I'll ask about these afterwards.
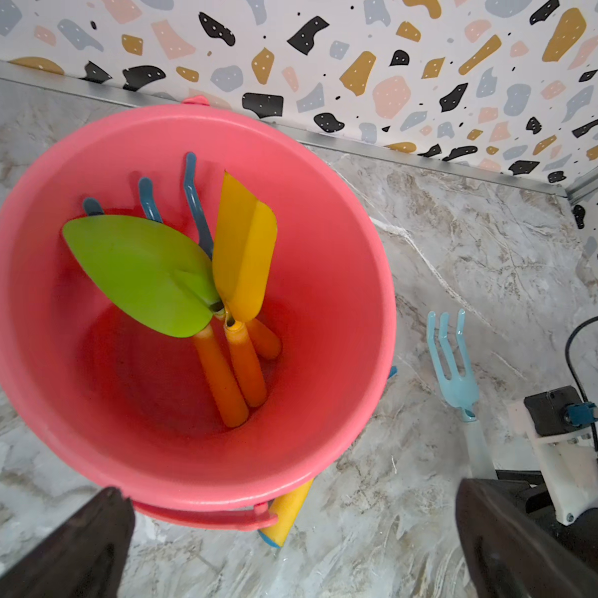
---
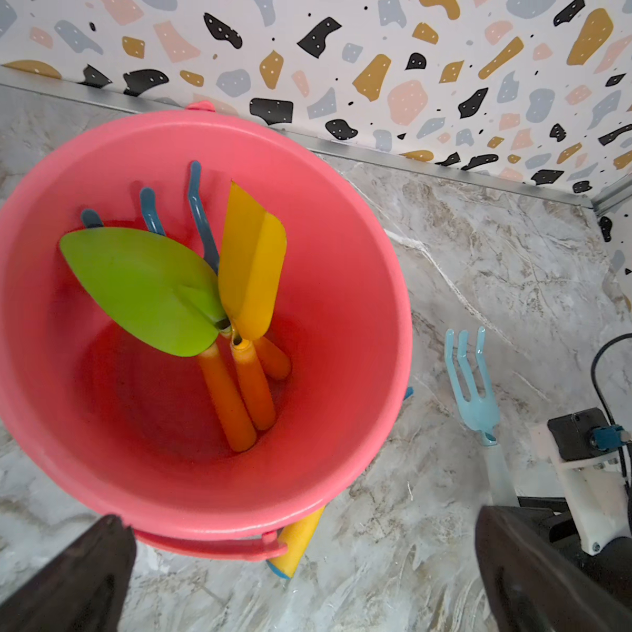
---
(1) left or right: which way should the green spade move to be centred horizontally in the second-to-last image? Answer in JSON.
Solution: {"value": "right"}
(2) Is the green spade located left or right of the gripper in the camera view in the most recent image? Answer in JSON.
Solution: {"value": "left"}
